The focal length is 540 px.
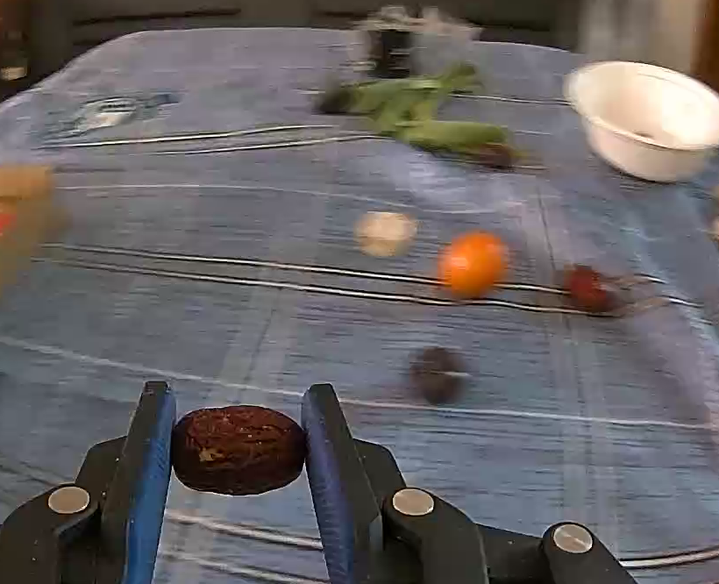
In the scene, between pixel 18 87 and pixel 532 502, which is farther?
pixel 18 87

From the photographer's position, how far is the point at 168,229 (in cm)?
32.4

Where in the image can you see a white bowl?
(648, 132)

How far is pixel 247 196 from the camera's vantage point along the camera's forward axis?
0.350 metres

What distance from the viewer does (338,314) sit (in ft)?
0.899

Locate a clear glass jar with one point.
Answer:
(613, 10)

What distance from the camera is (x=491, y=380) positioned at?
24.3cm

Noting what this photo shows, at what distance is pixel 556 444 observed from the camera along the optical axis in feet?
0.708

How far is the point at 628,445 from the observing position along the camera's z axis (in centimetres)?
21.4

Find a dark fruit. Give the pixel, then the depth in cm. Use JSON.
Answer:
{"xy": [435, 372], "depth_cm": 22.5}

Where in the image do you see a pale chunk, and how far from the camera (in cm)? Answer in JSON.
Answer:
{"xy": [382, 232], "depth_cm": 30.3}

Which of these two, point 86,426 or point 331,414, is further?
point 86,426

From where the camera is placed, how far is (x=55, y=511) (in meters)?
0.066

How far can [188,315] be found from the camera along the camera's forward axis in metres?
0.267

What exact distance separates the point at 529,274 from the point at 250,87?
0.359 meters

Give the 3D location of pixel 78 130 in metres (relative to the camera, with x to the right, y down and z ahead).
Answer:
(-0.263, -0.155, 0.447)

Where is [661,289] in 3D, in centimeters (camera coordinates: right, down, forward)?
(17.1, 0.2, 26.8)

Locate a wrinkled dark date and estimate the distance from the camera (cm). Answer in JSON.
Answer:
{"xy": [238, 450], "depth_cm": 11.0}

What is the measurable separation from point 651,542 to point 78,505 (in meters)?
0.207

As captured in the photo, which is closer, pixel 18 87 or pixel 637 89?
pixel 637 89

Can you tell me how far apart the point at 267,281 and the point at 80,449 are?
0.440 ft

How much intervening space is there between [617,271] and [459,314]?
99mm

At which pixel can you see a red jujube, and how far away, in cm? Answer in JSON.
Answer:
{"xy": [587, 284], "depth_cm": 27.5}
